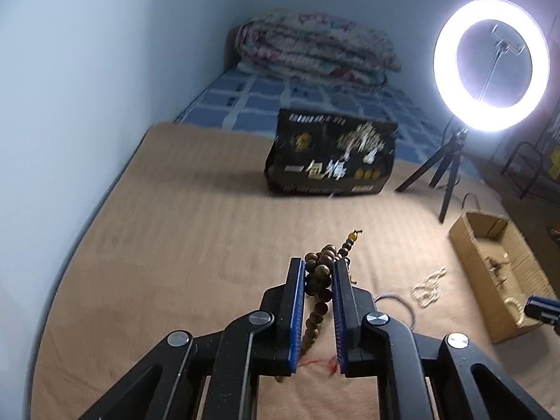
The real width of the black bag near [319, 152] is roughly 0.146 m.
In terms of distance to the camera, between the black bag near [319, 152] and the tan blanket near [187, 243] the larger belongs to the black bag.
From the black bag near [319, 152] to the box near [504, 273] it is 0.459 m.
From the viewpoint of this photo, the box near [504, 273] is 0.440 m away.
